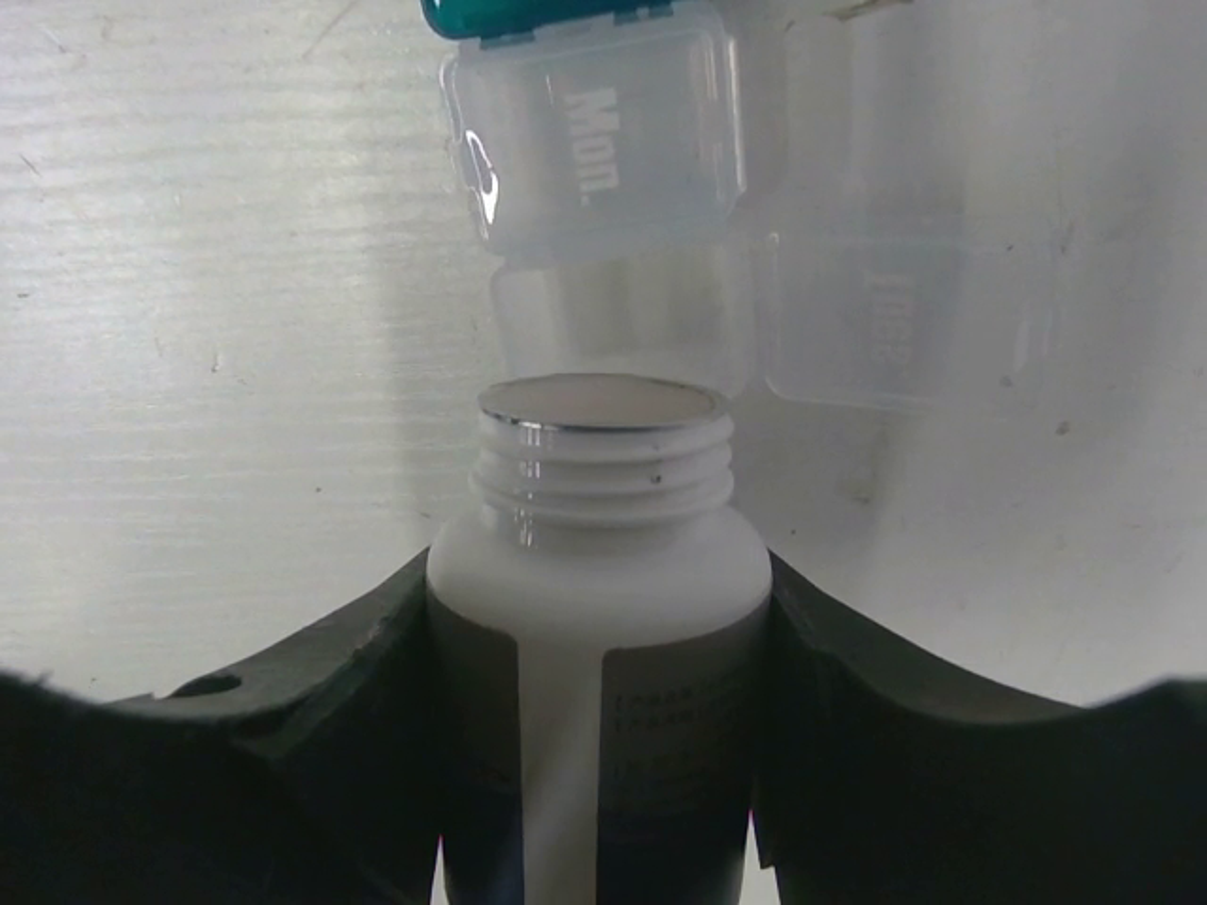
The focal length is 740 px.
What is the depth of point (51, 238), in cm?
13.7
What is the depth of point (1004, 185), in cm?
12.1
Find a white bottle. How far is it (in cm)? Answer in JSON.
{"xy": [600, 589], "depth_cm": 8.8}
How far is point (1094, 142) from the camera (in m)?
0.12
